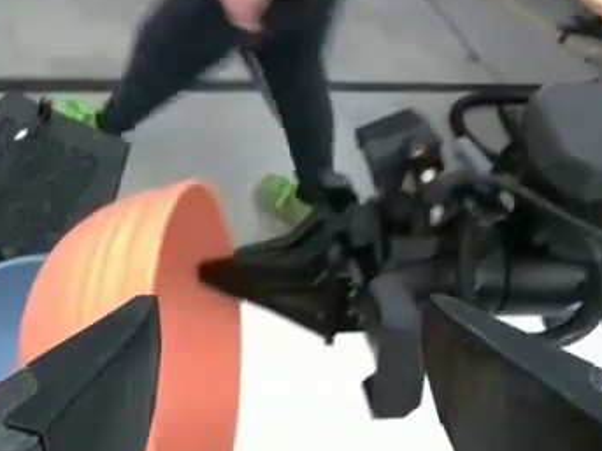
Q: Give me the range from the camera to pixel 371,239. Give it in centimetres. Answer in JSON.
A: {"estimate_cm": 30.4}
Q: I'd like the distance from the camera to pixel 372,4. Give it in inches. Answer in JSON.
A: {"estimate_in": 133.3}
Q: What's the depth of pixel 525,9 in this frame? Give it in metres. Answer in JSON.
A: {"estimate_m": 4.246}
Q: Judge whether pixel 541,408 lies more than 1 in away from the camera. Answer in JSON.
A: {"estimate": true}
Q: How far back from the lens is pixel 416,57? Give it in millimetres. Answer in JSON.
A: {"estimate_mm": 3137}
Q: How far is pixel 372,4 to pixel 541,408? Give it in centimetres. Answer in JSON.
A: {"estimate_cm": 358.4}
